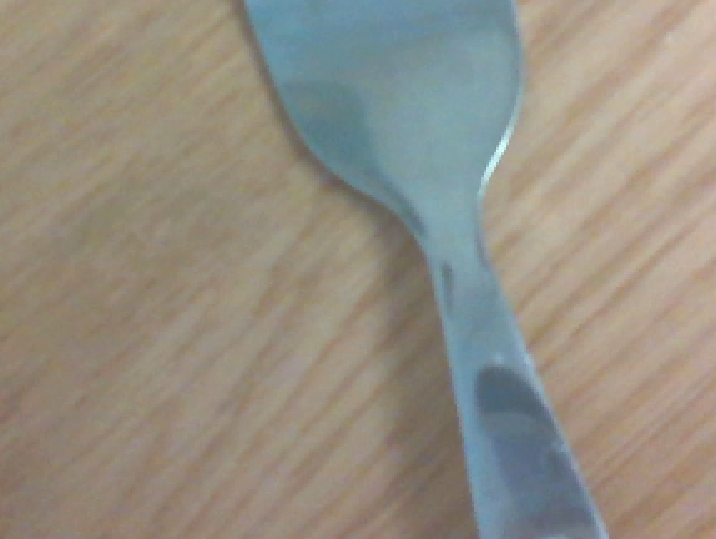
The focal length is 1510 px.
Depth to the fork near (412,76), please. Use centimetres.
15.5 cm
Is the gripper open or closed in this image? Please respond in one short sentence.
The gripper is not visible in this image, so its state cannot be determined.
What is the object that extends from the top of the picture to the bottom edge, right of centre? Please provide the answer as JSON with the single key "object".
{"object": "metal fork"}
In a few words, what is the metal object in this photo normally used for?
Eating food
